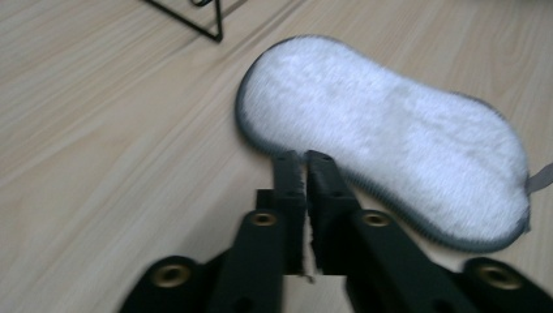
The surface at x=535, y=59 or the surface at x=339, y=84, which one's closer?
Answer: The surface at x=339, y=84.
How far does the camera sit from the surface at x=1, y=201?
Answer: 130 millimeters.
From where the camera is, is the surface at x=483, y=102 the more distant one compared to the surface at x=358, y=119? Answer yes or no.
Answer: Yes.
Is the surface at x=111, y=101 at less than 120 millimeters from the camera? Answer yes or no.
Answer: No.
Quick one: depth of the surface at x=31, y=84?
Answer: 161 millimeters.
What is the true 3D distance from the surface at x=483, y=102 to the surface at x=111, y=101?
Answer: 235 millimeters.
